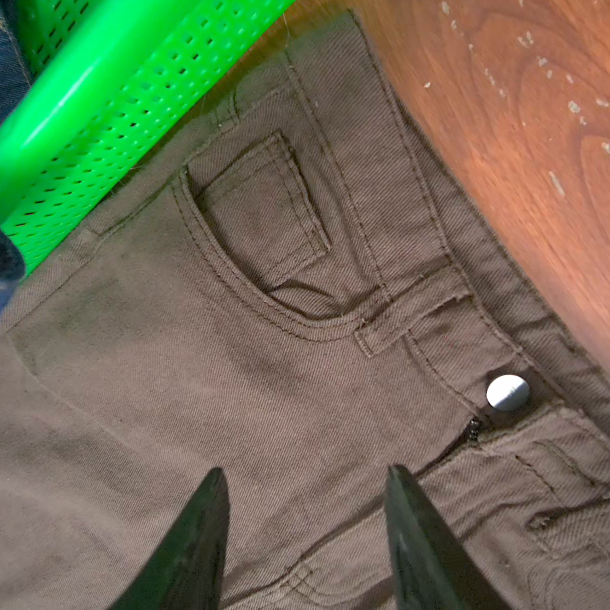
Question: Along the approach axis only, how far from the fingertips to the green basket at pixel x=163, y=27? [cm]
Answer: About 6.6 cm along the axis.

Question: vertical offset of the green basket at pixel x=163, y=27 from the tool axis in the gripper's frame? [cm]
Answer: You'd move 10.5 cm up.

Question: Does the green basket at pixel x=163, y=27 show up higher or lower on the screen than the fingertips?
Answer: In the image, the green basket at pixel x=163, y=27 appears higher than the fingertips.

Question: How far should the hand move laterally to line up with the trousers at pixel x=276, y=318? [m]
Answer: Looks like 0.021 m left.

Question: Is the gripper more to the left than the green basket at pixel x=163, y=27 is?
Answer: No

